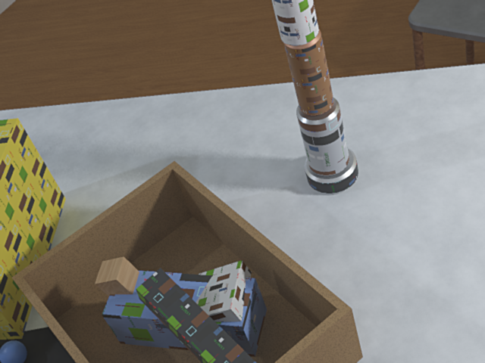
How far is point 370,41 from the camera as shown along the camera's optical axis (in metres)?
2.911

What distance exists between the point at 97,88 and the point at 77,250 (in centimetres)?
199.8

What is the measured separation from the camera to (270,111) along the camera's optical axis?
1.442m

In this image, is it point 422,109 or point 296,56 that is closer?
point 296,56

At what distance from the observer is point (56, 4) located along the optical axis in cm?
360.0

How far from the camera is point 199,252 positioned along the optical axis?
4.106 ft

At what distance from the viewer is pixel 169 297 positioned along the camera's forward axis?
1.045 metres

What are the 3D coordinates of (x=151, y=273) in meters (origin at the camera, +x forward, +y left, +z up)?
(1.140, 0.131, -0.133)

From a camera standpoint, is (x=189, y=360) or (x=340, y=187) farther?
(x=340, y=187)

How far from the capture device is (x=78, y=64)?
127.55 inches

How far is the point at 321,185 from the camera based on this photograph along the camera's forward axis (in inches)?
49.64

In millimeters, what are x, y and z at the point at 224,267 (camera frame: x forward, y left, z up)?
(1111, 25, -121)

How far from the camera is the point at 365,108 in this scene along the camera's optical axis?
1.391 metres

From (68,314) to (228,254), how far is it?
10.45 inches

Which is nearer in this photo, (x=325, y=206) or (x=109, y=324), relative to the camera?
(x=109, y=324)

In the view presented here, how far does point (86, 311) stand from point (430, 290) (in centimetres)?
52.1

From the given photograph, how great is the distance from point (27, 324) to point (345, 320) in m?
0.531
